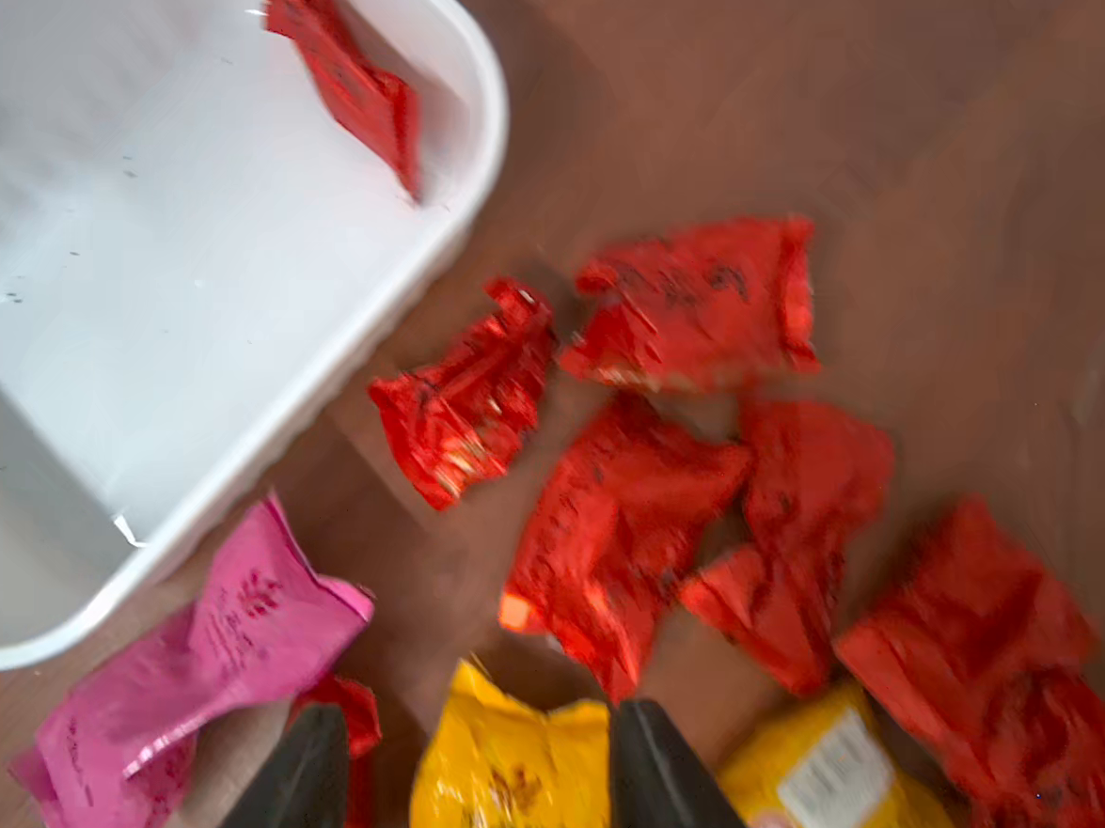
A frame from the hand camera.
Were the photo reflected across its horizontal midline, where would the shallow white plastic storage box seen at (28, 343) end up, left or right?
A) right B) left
B
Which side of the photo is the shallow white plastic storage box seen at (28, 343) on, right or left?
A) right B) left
B
